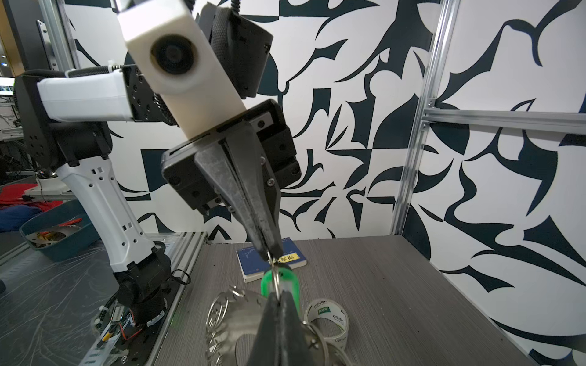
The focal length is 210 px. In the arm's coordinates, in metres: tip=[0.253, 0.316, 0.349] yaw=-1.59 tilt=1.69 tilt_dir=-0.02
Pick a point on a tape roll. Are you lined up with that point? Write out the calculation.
Tape roll: at (322, 308)
Spot straight below the gripper: below the picture
Gap right in the picture ≈ 0.112 m
Gap up in the picture ≈ 0.267 m
Picture right, in the arm's axes = (cos(yaw), sin(yaw)) = (cos(-1.59), sin(-1.59)) = (-0.019, -1.000)
Picture up, in the arm's axes = (-sin(yaw), cos(yaw)) = (1.000, -0.019)
Move = gap right * picture right + gap up * picture up = 0.112 * (-0.019, -1.000) + 0.267 * (1.000, -0.019) = (0.265, -0.117) m
Goal = tip + move = (0.253, 0.316) + (0.265, -0.117) = (0.518, 0.199) m
Distance to move = sqrt(0.265^2 + (-0.117)^2) = 0.290 m
Lined up (within 0.02 m)? 0.290 >= 0.02, so no
